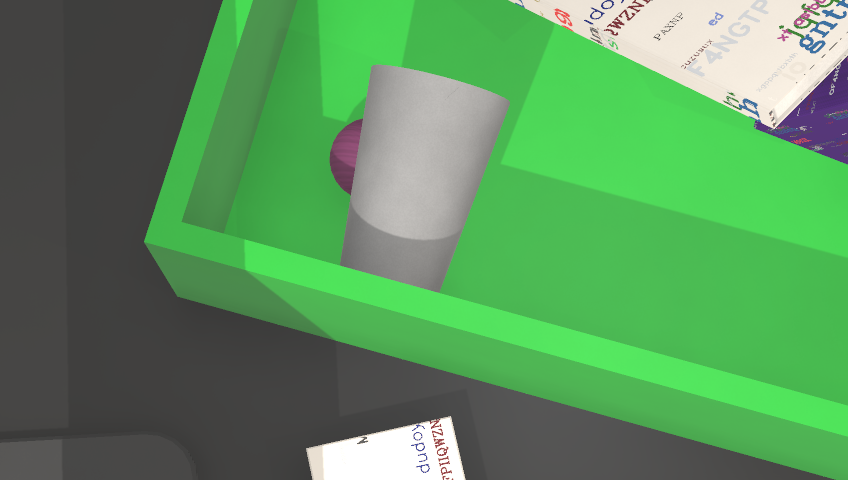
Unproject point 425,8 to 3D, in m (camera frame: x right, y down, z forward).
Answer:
(0.001, -0.125, 0.982)

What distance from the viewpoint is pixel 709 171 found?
3.152 ft

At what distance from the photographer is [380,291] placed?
0.825 m

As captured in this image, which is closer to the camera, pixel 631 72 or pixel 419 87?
pixel 419 87

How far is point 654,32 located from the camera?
84.5 centimetres

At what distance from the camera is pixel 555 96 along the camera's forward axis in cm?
97.0

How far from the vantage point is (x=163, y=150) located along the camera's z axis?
0.965 m

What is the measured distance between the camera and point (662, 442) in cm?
93.0

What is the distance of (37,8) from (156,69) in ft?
0.243

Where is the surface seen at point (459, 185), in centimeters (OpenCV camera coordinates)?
(1.7, -2.6, 87.1)

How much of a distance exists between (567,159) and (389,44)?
11.4cm

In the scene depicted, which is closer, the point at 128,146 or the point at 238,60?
the point at 238,60

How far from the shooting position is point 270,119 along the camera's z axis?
0.967 meters

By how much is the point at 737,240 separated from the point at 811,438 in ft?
0.481

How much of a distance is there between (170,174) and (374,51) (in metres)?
0.180

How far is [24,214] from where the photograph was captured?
95.7cm
